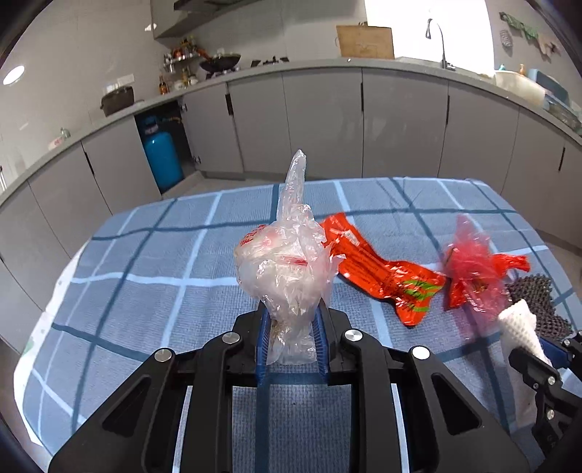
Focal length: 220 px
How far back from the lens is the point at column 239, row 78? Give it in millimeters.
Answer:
1061 millimetres
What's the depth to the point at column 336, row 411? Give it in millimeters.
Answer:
129 millimetres
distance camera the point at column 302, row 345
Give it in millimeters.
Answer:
111 millimetres
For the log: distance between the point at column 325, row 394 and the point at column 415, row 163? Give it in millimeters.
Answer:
1172 millimetres
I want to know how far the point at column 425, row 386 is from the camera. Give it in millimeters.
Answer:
48 millimetres
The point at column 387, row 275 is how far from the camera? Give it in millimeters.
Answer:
198 millimetres
